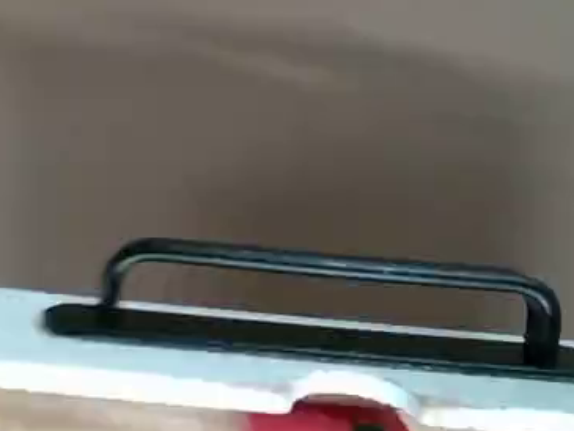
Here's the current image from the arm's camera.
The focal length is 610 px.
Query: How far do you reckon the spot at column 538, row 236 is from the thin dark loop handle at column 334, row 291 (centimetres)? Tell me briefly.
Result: Approximately 12.5 centimetres.
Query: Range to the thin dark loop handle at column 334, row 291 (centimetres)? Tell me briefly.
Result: Close to 37.5 centimetres.
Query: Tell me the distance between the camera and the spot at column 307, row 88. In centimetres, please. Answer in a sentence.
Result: It's about 35.2 centimetres away.
